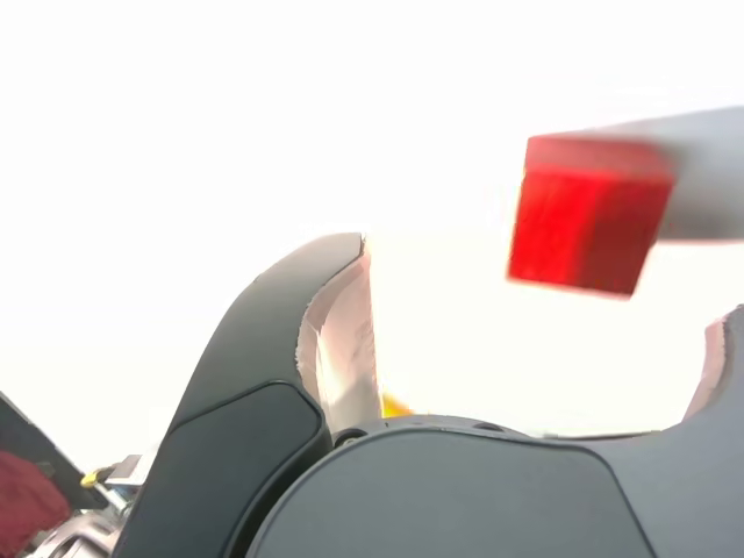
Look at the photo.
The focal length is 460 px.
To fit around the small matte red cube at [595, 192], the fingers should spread 4.0 centimeters.
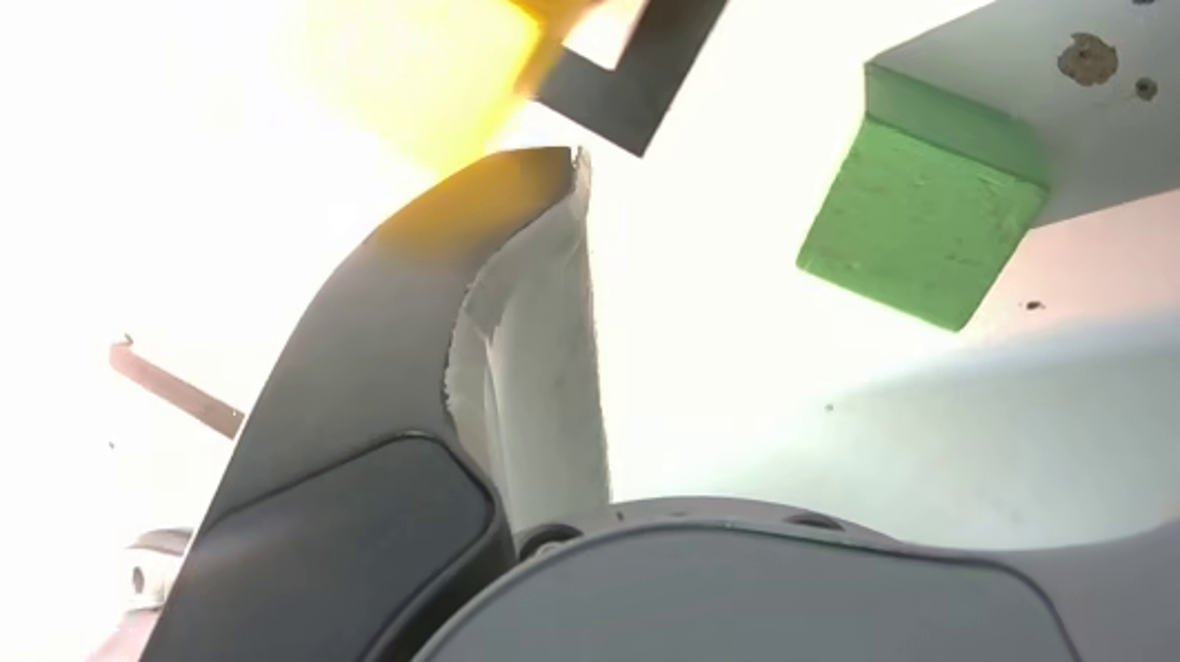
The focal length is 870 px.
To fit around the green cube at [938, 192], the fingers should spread 4.0 centimeters.
